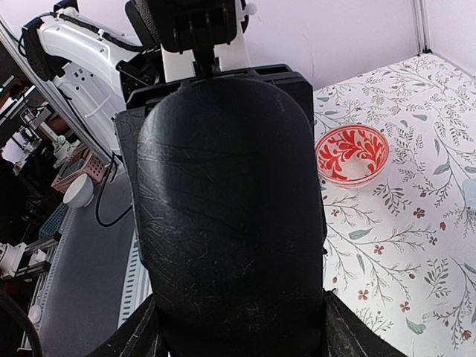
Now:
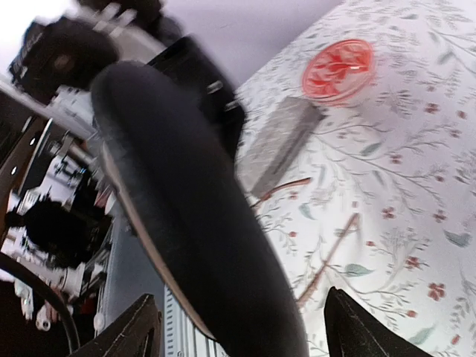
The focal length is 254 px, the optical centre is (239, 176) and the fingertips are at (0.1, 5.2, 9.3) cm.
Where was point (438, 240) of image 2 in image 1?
[399, 325]
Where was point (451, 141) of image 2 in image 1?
[428, 246]
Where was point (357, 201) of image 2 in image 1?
[337, 277]
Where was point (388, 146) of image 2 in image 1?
[374, 236]
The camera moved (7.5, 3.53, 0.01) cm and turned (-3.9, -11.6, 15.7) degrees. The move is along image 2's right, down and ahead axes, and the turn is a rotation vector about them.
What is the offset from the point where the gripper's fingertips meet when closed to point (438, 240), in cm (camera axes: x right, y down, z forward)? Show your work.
Same point in image 1: (399, 325)
Lens distortion: too large to triangulate
Depth by eye ≈ 17.4 cm
Right of the camera ≈ 17.9 cm
Down from the camera ≈ 5.7 cm
From the fingertips = (right, down, depth) − fingertips = (17.9, 5.7, 17.4) − (0.1, 5.2, 9.3) = (17.8, 0.5, 8.1) cm
If I closed now, would that point be between the fingertips? no
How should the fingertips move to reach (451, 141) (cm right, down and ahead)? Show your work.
Same point in image 1: (428, 246)
Lens distortion: too large to triangulate
Depth by eye ≈ 19.7 cm
Right of the camera ≈ 22.0 cm
Down from the camera ≈ -3.7 cm
From the fingertips = (right, down, depth) − fingertips = (22.0, -3.7, 19.7) − (0.1, 5.2, 9.3) = (21.9, -8.9, 10.4) cm
If I closed now, would that point be between the fingertips? no
